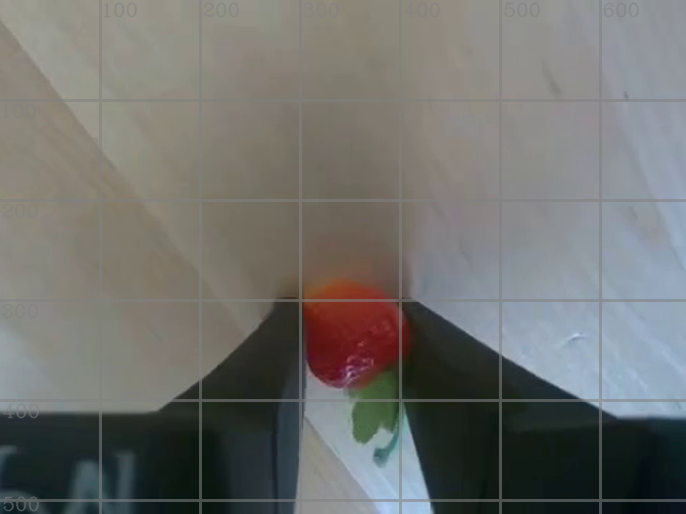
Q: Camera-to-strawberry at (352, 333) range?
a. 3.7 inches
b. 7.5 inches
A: a. 3.7 inches
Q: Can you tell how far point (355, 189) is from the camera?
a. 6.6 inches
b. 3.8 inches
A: b. 3.8 inches
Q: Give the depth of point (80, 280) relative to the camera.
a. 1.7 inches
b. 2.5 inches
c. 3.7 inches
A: c. 3.7 inches
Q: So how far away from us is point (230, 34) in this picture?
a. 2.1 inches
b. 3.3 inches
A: b. 3.3 inches
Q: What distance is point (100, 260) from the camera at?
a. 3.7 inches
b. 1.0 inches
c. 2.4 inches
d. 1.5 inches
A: a. 3.7 inches
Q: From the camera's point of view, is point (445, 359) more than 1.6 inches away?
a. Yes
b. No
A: a. Yes
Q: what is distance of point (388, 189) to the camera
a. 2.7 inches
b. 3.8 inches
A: b. 3.8 inches
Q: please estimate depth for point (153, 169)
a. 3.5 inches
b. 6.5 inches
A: a. 3.5 inches
